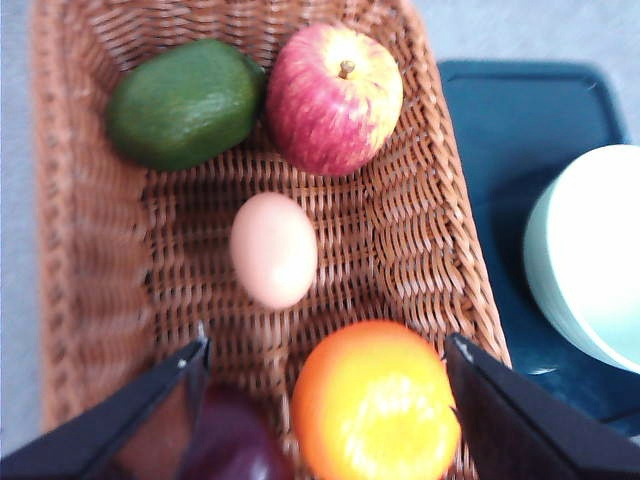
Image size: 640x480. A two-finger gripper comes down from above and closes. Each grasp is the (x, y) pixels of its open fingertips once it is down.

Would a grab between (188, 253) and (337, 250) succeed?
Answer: Yes

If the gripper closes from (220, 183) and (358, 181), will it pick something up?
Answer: No

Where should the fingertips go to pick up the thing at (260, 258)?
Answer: [[206, 255], [323, 256]]

